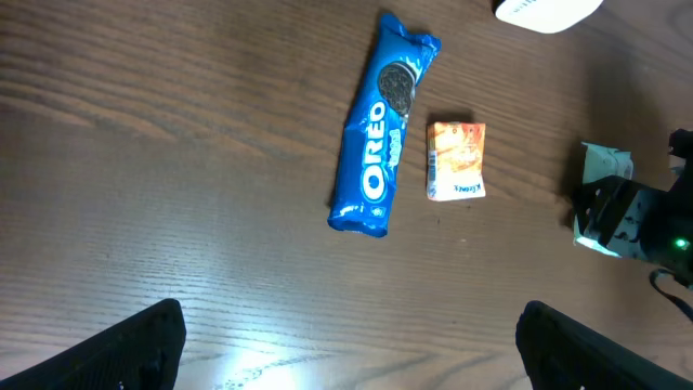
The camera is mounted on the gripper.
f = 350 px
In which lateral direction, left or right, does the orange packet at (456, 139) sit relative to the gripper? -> That's right.
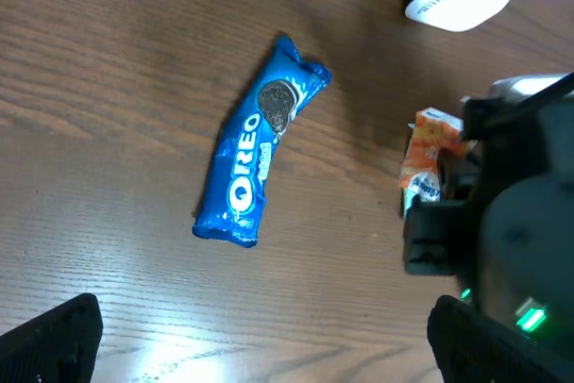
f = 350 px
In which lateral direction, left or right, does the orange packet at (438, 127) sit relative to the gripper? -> That's right.
